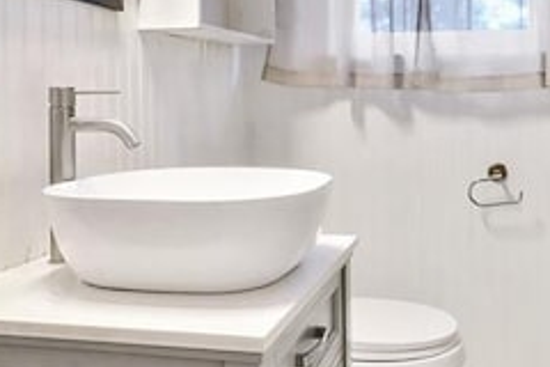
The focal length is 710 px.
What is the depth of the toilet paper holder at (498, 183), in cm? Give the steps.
Edge pixels: (466, 193), (524, 193)
Physical span: about 18.4 cm
Apparent span = 524 - 466 = 58 px
Distance from the camera = focal length * physical span / apparent span = 710 * 18.4 / 58 = 225.2 cm
